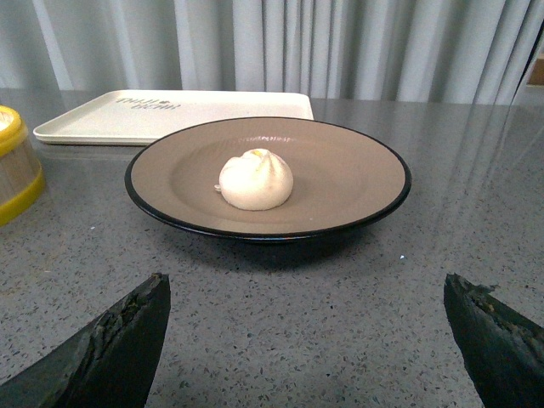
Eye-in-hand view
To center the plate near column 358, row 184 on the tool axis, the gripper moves 6 cm to the right and 5 cm down.
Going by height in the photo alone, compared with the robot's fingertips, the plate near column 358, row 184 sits higher.
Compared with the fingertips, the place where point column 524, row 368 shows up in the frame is lower.
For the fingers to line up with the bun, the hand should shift 2 cm to the left.
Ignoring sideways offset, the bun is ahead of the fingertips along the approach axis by 15 cm.
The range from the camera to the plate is 28 cm.
